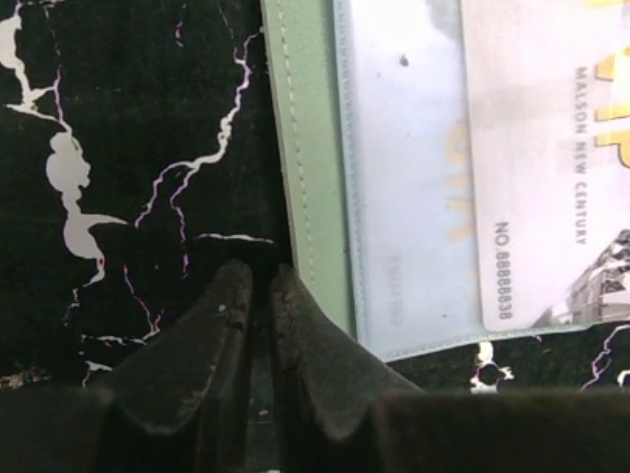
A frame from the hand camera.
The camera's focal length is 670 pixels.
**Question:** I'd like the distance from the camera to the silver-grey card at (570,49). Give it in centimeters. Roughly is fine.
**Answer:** I'd estimate 13 cm.

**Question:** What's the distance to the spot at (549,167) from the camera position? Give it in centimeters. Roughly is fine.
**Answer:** Approximately 14 cm.

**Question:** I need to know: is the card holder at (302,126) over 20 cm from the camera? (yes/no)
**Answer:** no

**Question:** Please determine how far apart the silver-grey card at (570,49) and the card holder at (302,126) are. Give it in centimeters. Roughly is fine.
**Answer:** Just about 5 cm.

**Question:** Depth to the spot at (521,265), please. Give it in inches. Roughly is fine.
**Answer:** 6 in from the camera.

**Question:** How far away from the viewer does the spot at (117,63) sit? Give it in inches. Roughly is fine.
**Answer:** Depth: 5 in.

